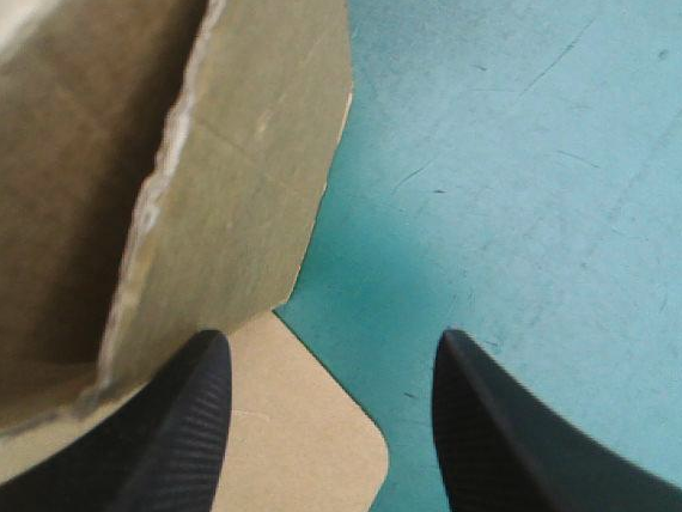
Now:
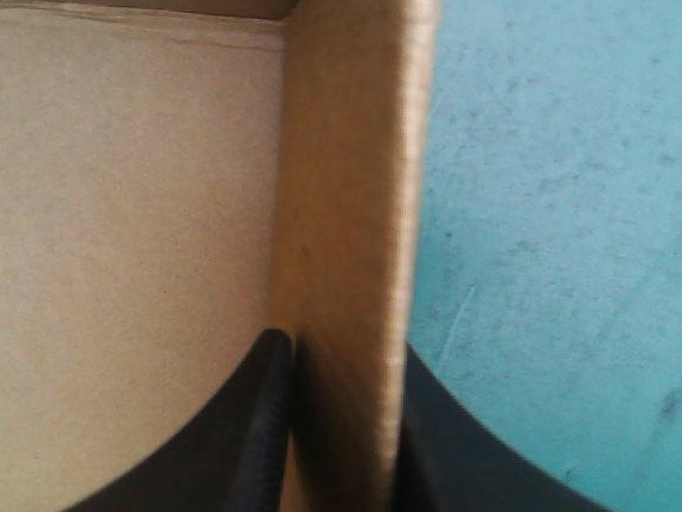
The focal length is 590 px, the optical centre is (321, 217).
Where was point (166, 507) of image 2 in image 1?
on the gripper
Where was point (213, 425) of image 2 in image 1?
on the gripper
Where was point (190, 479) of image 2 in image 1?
on the gripper
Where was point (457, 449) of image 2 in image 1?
on the gripper
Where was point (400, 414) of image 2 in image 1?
on the gripper
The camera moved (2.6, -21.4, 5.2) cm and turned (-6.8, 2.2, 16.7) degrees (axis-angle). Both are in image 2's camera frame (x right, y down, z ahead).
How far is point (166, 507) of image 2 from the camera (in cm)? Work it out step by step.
In image 1: it moves with the camera, so can't triangulate
Depth by eye ~ 6.3 cm
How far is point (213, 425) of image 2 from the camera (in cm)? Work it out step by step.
In image 1: it moves with the camera, so can't triangulate
Depth by eye ~ 8.3 cm
